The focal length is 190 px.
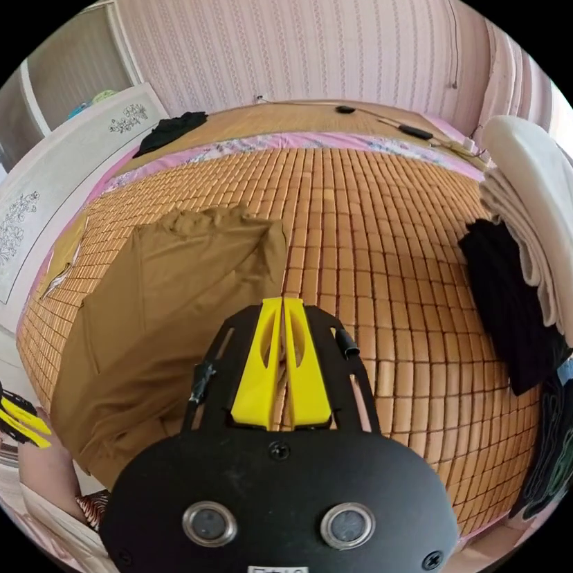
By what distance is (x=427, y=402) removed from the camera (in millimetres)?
159

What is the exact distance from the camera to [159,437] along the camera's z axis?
159 mm

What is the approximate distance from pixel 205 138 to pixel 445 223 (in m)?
0.941

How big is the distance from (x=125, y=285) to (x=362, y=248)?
410 millimetres

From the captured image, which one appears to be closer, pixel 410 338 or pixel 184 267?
pixel 410 338

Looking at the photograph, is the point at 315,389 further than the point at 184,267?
No

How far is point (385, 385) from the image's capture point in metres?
0.177

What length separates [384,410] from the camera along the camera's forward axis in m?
0.163

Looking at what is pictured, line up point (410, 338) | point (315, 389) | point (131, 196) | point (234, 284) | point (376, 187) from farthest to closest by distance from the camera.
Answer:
point (131, 196) → point (376, 187) → point (234, 284) → point (410, 338) → point (315, 389)

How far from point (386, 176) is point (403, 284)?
29.4 cm

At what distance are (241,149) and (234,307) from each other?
54.9 centimetres

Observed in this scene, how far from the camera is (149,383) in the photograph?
0.193 m

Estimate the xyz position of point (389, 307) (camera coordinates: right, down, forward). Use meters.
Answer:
(0.128, 0.025, 0.223)

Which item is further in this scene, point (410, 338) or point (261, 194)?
point (261, 194)

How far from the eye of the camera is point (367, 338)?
206 mm

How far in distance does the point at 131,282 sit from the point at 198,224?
166 millimetres

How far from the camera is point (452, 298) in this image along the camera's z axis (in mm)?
219

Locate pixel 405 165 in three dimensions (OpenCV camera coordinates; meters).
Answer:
(0.314, -0.322, 0.405)

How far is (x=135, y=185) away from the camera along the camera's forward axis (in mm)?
546

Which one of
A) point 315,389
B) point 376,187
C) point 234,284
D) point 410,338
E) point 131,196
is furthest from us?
point 131,196

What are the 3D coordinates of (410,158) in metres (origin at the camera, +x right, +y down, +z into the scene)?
(0.360, -0.377, 0.432)

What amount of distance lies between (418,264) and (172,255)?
0.400m

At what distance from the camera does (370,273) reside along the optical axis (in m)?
0.253
